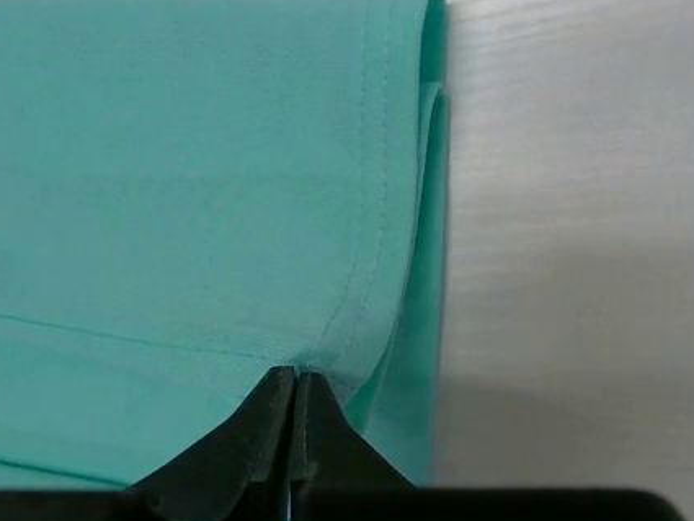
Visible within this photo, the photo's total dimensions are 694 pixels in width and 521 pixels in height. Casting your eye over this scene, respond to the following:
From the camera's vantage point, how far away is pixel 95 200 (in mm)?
197

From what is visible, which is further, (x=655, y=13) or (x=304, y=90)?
(x=304, y=90)

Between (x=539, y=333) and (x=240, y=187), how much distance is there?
0.093 metres

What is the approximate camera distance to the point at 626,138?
160 mm

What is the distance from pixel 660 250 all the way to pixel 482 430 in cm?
6.8

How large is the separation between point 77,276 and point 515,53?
143 millimetres

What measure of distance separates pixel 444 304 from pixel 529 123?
52 millimetres

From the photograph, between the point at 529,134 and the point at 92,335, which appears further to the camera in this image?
the point at 92,335

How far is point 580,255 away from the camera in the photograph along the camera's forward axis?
0.167m

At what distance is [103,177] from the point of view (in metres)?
0.195

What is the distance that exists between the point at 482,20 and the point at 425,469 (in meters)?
0.122

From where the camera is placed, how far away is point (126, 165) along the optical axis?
0.632 ft

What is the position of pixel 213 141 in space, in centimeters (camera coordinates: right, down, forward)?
(-3.9, -3.4, 18.6)

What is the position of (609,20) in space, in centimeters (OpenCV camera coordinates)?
(6.1, -5.6, 15.7)

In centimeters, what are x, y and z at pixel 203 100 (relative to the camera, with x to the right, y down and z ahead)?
(-4.1, -4.5, 18.5)

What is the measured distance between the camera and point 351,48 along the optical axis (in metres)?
0.172

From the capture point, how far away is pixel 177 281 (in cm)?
19.2

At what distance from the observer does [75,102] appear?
0.635 ft

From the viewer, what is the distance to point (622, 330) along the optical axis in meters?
0.167

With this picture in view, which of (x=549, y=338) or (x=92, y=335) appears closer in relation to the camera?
(x=549, y=338)
